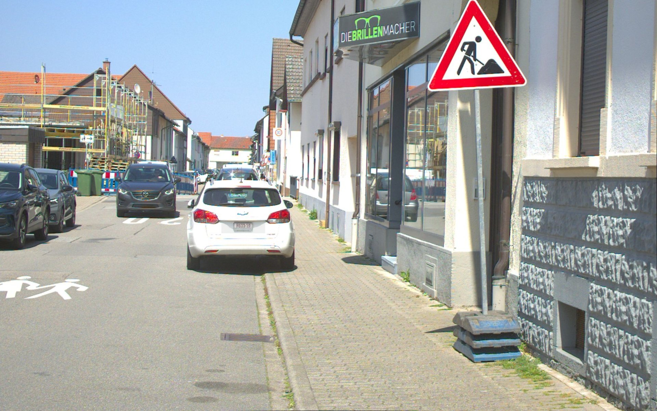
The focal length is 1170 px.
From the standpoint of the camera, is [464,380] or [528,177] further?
[528,177]

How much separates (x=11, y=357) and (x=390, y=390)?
3.33 m

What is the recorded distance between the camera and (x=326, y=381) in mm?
9109

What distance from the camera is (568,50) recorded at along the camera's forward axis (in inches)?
361

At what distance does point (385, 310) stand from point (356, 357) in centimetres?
344

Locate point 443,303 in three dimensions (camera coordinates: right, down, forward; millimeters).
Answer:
(1407, 1222, 14112)

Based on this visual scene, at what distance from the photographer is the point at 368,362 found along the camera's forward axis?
997 cm

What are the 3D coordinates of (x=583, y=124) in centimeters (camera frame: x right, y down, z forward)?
(196, -58, 893)

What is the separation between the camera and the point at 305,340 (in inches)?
443

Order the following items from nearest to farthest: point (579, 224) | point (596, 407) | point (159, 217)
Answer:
point (596, 407)
point (579, 224)
point (159, 217)

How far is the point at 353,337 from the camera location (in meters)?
11.5

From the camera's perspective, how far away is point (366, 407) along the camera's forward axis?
26.3 ft

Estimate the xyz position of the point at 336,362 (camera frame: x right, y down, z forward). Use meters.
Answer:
(0.08, 1.36, 9.99)

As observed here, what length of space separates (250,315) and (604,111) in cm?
601

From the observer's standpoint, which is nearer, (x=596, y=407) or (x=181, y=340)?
(x=596, y=407)

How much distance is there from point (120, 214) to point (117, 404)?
3014cm

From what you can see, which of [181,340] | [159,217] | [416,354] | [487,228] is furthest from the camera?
[159,217]

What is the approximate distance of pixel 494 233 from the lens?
1334cm

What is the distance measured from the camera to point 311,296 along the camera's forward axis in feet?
50.4

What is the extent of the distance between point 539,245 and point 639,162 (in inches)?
98.3

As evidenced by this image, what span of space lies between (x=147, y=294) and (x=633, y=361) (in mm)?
9208

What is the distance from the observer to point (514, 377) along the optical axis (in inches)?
356

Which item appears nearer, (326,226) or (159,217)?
(326,226)
